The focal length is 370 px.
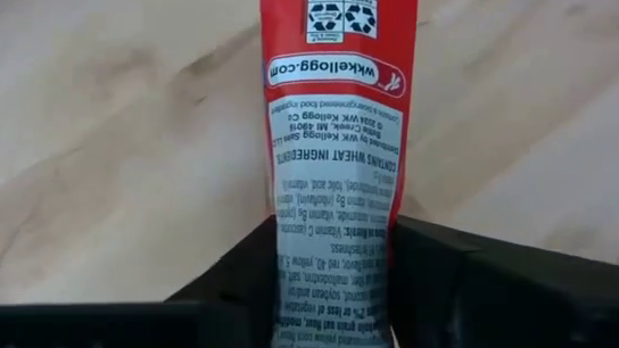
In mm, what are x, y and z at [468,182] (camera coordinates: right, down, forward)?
(84, 4, 200)

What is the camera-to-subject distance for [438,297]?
0.210 ft

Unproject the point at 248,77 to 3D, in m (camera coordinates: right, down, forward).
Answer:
(-0.031, -0.048, 0.183)

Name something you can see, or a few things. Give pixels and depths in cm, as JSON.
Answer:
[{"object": "red cereal box", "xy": [335, 129], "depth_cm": 8.4}]

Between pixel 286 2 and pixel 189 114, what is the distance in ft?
0.332

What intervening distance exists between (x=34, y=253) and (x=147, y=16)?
0.401 feet

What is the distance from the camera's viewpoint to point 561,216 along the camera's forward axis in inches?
8.17

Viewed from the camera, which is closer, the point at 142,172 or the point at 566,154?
the point at 142,172

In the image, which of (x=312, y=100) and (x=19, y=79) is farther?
(x=19, y=79)

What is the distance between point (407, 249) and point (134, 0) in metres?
0.176

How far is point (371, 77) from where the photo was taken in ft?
0.291

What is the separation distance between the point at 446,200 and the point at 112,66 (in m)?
0.181

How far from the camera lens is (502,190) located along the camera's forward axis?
0.203m

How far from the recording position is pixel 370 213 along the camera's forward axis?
0.084 m

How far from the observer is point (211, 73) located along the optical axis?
0.179 metres

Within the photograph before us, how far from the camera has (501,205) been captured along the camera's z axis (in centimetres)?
20.2

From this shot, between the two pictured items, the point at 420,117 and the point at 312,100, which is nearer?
the point at 312,100

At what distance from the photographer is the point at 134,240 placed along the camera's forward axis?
16.6 cm
